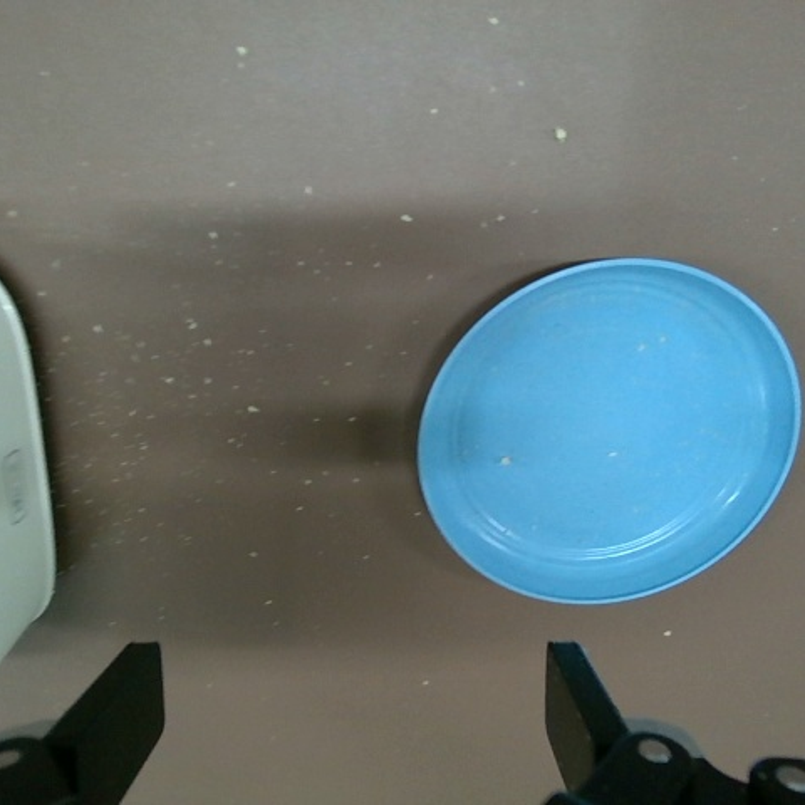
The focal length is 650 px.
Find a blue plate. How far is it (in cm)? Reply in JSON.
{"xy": [611, 428], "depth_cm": 35.4}
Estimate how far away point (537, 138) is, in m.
0.304
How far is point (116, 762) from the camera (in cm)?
12.6
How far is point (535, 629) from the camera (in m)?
0.415
